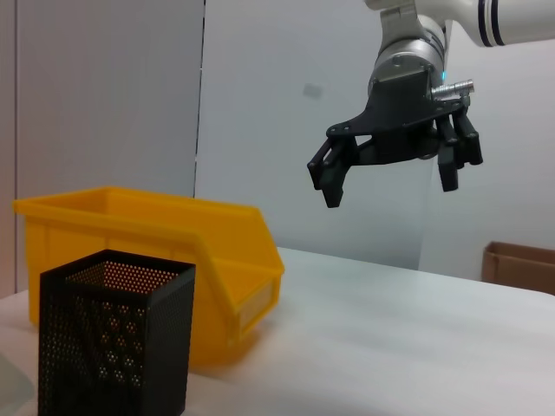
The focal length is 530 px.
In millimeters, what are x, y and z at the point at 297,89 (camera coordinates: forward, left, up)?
(865, -43, 198)

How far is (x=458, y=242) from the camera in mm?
2572

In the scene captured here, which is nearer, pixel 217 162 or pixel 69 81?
pixel 69 81

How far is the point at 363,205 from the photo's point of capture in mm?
861

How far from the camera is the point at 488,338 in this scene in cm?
56.6

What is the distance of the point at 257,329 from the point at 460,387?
19.5 cm

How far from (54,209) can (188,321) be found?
0.175 m

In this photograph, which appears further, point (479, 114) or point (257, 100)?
point (479, 114)

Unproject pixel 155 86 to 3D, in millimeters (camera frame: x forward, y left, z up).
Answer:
(783, 171, 184)

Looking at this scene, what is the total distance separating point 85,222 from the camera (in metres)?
0.446

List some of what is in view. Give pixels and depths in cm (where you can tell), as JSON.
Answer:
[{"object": "yellow bin", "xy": [147, 251]}, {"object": "cardboard box", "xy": [520, 259], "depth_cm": 245.6}, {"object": "black mesh pen holder", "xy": [113, 339]}]

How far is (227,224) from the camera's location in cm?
54.6

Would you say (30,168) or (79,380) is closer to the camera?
(79,380)

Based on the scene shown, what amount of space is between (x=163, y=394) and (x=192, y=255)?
11.6 cm

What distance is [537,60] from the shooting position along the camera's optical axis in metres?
2.322

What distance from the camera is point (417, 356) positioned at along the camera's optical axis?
507mm

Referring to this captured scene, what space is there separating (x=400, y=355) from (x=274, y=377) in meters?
0.136

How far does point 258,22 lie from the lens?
0.869 m
